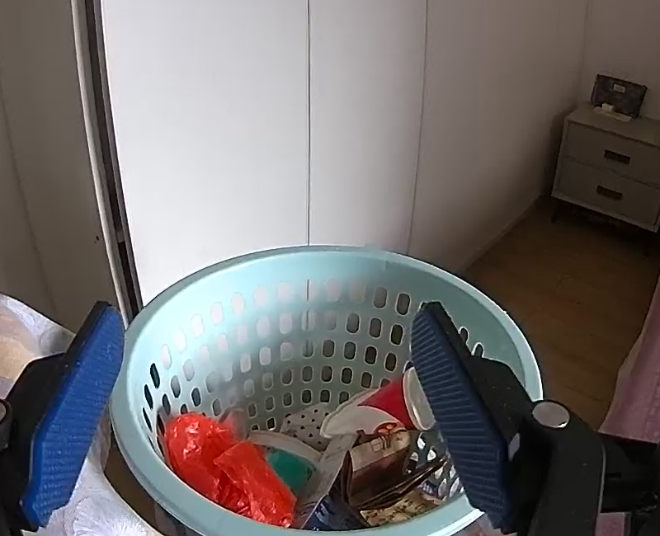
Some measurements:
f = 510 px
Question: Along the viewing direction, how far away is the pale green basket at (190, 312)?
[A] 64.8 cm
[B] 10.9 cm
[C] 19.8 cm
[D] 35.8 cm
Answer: D

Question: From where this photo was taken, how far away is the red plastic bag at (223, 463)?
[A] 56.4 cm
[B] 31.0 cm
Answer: B

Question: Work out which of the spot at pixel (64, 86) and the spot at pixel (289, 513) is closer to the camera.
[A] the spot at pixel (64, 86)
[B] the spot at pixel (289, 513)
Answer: B

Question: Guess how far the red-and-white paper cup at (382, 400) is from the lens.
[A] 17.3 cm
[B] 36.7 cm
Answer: B

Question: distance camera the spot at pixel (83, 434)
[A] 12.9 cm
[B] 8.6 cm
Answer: B

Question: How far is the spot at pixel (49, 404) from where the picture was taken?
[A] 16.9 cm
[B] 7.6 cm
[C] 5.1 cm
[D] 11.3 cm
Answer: B

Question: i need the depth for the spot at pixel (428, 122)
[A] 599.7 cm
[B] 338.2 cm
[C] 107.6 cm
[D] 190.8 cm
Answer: C

